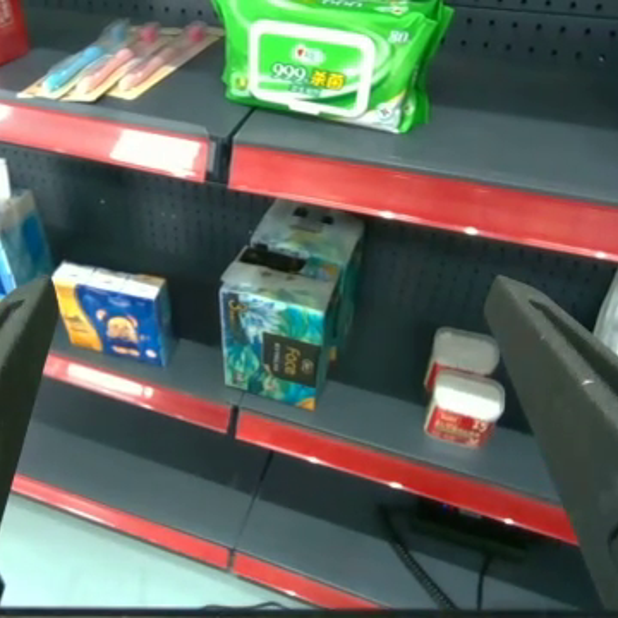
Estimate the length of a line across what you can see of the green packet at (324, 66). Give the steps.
Physical span ~ 18.4 cm
Opposite edges: (225, 66), (428, 66)
Span in pixels = 428 - 225 = 203 px
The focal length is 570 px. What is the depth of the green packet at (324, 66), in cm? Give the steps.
Distance from the camera = focal length * physical span / span in pixels = 570 * 18.4 / 203 = 51.7 cm
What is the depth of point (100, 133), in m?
0.544
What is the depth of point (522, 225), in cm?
45.0
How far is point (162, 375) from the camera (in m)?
0.818
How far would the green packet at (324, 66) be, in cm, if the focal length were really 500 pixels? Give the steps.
Distance from the camera = focal length * physical span / span in pixels = 500 * 18.4 / 203 = 45.3 cm
